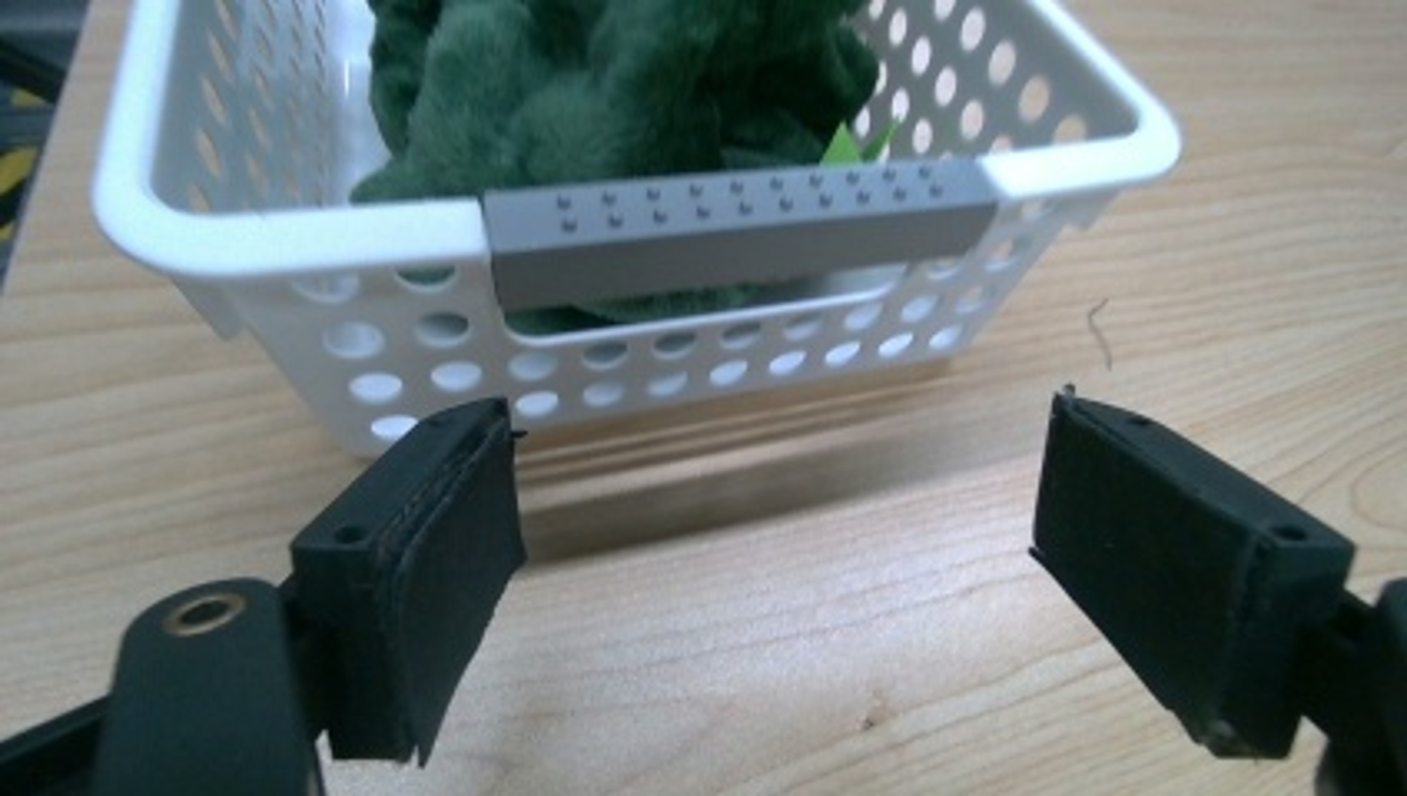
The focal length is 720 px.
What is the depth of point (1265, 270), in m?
0.231
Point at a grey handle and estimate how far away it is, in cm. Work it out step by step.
Position in the image: (741, 233)
Endpoints: (737, 174), (748, 279)
Apparent span = sqrt((748 - 737)^2 + (279 - 174)^2) = 106 px
Real span ≈ 1.6 cm
Distance from the camera = focal length * real span / apparent span = 720 * 1.6 / 106 = 10.9 cm
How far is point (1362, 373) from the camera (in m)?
0.210
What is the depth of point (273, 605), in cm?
6.1
